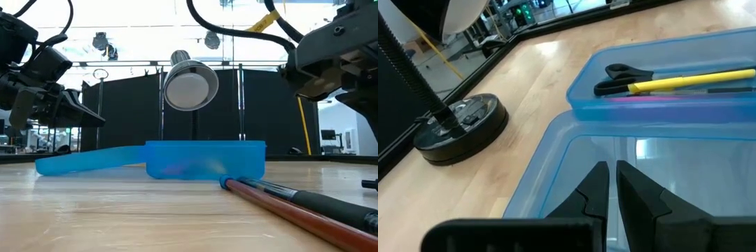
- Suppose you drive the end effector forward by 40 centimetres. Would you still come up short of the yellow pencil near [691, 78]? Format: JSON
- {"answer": false}
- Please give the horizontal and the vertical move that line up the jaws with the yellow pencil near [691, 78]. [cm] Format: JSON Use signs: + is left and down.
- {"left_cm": -11.5, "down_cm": -1.9}
